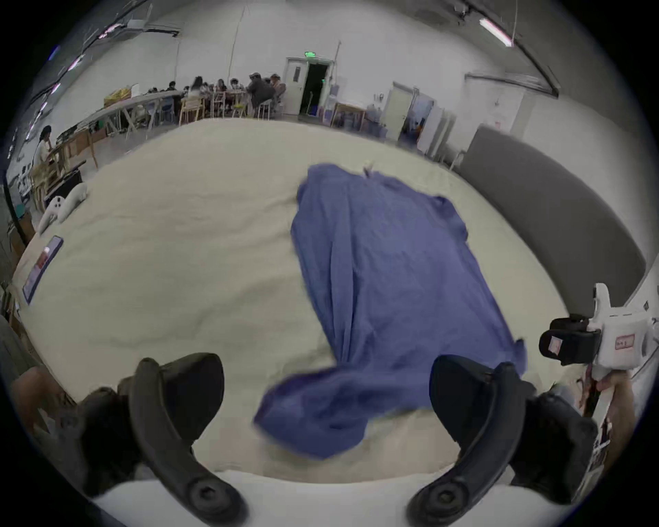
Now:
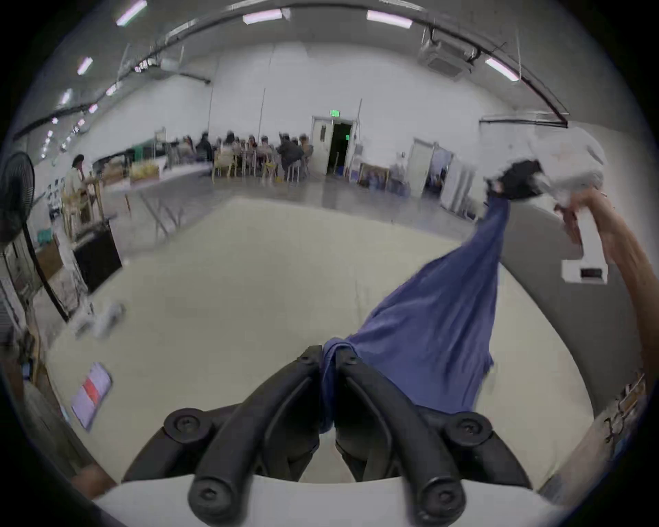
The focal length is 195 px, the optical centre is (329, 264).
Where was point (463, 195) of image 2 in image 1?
[442, 142]
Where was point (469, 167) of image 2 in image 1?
[449, 114]
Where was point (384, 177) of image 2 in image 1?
[359, 118]
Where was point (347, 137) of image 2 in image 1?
[322, 79]
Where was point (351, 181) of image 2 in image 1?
[325, 121]
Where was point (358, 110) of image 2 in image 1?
[336, 52]
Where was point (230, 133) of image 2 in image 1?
[198, 77]
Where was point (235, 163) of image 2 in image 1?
[203, 106]
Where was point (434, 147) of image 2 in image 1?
[414, 93]
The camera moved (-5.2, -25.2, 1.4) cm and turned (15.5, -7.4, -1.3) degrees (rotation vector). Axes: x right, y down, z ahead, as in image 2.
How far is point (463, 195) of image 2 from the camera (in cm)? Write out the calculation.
In image 1: (442, 142)
Lens distortion: too large to triangulate
Estimated depth ≈ 531.1 cm
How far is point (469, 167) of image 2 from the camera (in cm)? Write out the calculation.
In image 1: (449, 114)
Lens distortion: too large to triangulate
Estimated depth ≈ 480.1 cm
